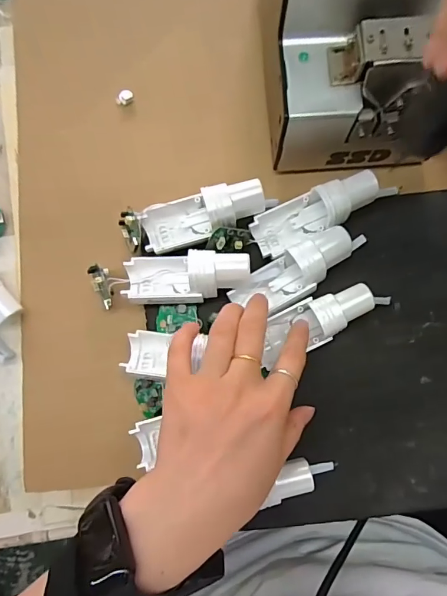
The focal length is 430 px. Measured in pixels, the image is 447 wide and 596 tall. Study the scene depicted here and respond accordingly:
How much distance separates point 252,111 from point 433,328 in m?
0.235

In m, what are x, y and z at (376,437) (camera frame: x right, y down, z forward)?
(0.116, 0.107, 0.312)

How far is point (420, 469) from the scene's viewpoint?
12.02 inches

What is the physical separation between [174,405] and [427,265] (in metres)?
0.225

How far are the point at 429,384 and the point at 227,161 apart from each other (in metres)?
0.251

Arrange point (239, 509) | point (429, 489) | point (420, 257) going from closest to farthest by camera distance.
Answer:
1. point (239, 509)
2. point (429, 489)
3. point (420, 257)

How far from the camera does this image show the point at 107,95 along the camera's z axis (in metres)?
0.375

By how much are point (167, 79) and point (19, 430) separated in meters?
0.308

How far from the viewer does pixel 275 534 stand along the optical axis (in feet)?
1.274

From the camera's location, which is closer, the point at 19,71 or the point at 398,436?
the point at 398,436

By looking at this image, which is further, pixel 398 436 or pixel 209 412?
pixel 398 436

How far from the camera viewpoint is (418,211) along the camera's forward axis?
0.336 meters

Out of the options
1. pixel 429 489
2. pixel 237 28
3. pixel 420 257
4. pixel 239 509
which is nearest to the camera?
pixel 239 509

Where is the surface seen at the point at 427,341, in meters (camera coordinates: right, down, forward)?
(0.158, 0.035, 0.324)

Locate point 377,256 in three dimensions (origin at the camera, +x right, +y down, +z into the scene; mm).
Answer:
(120, -31, 333)

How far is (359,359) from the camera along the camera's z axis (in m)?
0.321

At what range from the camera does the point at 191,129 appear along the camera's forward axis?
386 millimetres

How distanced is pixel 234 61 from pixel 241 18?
0.030m

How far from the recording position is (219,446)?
0.220m

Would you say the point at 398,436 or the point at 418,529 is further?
the point at 418,529

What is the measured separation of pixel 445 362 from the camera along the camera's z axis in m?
0.321

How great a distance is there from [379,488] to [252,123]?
1.036 ft

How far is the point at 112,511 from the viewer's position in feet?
0.688
